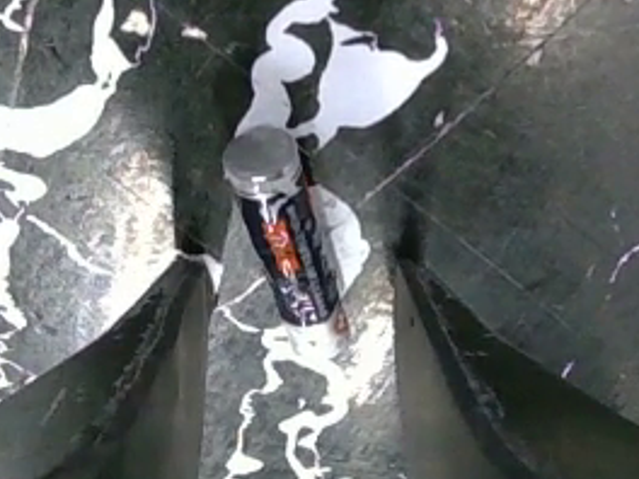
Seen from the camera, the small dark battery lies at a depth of 0.13 m.
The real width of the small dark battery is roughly 0.01 m.
